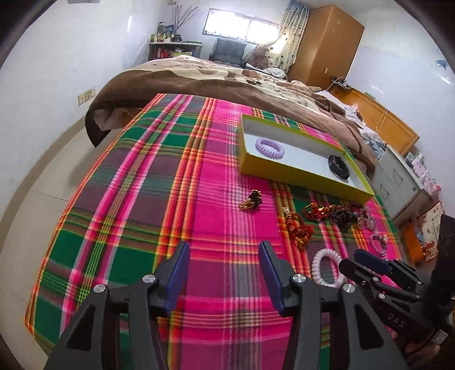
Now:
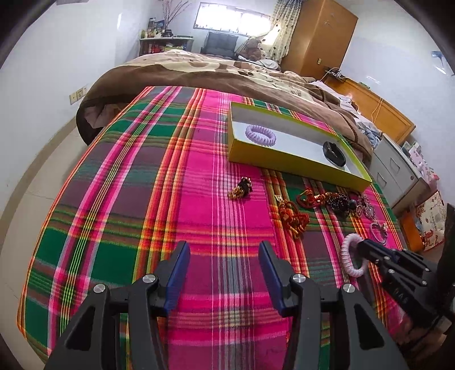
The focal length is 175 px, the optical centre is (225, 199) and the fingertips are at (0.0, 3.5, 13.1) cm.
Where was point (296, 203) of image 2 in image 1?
[302, 215]
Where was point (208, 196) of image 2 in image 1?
[221, 207]
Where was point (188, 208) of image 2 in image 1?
[202, 218]
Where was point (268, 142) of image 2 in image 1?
[276, 155]
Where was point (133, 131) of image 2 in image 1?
[148, 139]
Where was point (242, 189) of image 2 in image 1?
[252, 201]
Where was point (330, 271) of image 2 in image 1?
[331, 278]
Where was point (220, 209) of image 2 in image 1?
[232, 219]
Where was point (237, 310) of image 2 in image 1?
[246, 312]
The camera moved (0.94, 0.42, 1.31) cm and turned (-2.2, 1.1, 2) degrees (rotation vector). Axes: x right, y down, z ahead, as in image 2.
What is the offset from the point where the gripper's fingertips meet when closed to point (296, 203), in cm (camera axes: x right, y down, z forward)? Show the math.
Same point in image 1: (302, 215)
Lens distortion: small
With the camera's turn undone = (302, 215) rotated by (2.2, -1.1, -2) degrees = (298, 206)
Parallax in y = 206 − 203 = 3 px, too small to triangulate
Depth by eye ≈ 20.5 cm
Right of the camera ≈ 8.8 cm
Down from the camera ≈ 0.5 cm
From the fingertips = (right, down, depth) − fingertips = (8.8, 0.5, 20.5) − (0.0, 3.5, 13.1) = (8.8, -3.0, 7.4) cm
Is that point where the fingertips would close? no
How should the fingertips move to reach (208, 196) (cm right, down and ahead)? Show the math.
Same point in image 1: (221, 207)
Lens distortion: small
With the camera's turn undone = (221, 207) rotated by (2.2, -1.1, -2) degrees = (218, 200)
Parallax in x = 218 − 208 = 10 px
Pixels from centre = 218 − 225 = -7 px
Depth = (focal length × move right − pixels from centre × move ahead) ÷ parallax = (175 × 0.94 − (-7) × 1.31) ÷ 10 = (164.5 − (-9.17)) ÷ 10 = 173.67 ÷ 10 = 17.4 cm
Right of the camera = (x − centre x) × depth ÷ focal length = (208 − 225) × 17.4 ÷ 175 = -1.7 cm
Down from the camera = (y − centre y) × depth ÷ focal length = (196 − 199) × 17.4 ÷ 175 = -0.3 cm
From the fingertips = (right, down, depth) − fingertips = (-1.7, -0.3, 17.4) − (0.0, 3.5, 13.1) = (-1.7, -3.8, 4.3) cm
Is that point where the fingertips would close? no
